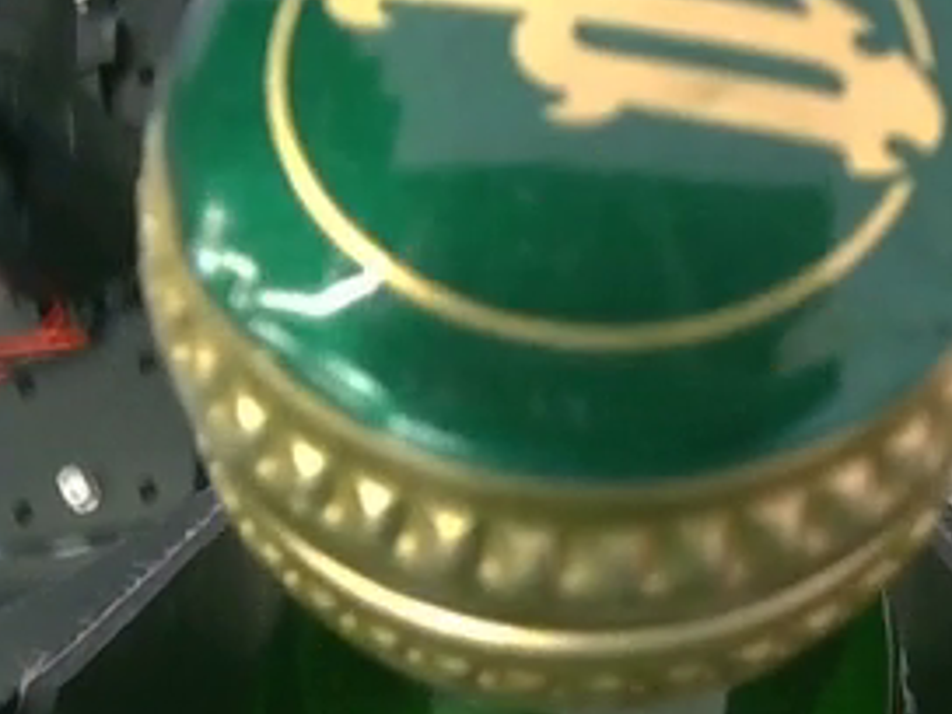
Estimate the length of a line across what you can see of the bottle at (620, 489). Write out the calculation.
Actual size ≈ 4.0 cm
Opposite edges: (224, 502), (945, 479)
Size in pixels = √((945 - 224)² + (502 - 479)²) = 721 px
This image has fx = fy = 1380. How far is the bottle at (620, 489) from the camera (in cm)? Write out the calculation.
Depth = focal length × actual size / size in pixels = 1380 × 4.0 / 721 = 7.7 cm
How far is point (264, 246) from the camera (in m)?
0.072
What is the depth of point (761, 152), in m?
0.072
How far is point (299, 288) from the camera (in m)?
0.071
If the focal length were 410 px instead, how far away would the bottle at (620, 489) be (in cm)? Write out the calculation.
Depth = focal length × actual size / size in pixels = 410 × 4.0 / 721 = 2.3 cm
